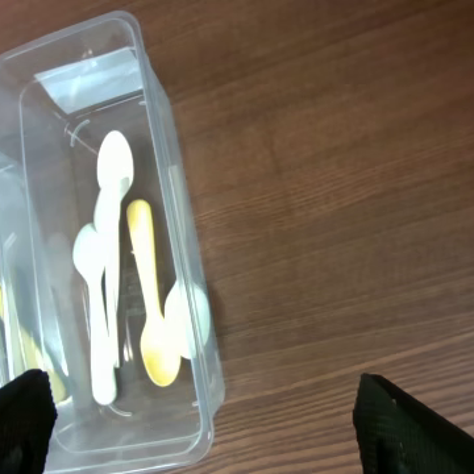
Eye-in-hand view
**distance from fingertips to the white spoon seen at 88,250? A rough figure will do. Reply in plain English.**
That's about 31 cm.

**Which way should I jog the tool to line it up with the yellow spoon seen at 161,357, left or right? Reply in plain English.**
Left.

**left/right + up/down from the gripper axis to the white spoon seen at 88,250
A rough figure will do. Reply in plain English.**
In gripper coordinates, pointing the fingers straight at the white spoon seen at 88,250 calls for a shift of 11 cm left and 10 cm down.

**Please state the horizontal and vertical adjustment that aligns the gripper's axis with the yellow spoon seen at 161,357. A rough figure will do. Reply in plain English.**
It's 4 cm left and 16 cm down in the gripper's frame.

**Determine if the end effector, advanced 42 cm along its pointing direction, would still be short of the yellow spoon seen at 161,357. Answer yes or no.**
no

